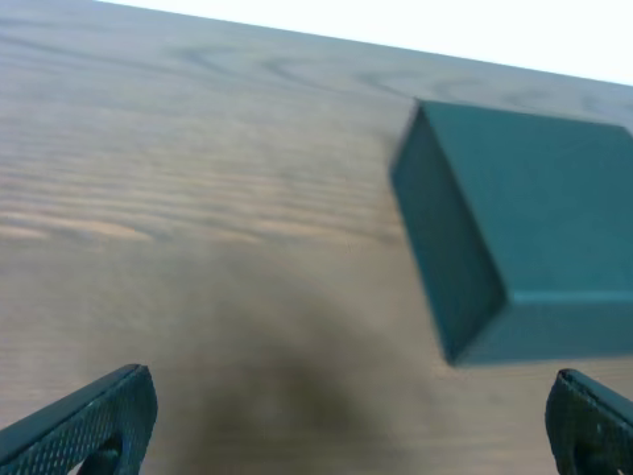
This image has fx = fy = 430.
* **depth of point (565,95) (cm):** 58.0
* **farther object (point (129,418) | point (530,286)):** point (530,286)
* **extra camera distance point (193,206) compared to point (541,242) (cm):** 8.0
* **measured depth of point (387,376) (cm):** 25.9
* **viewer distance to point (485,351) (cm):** 25.5
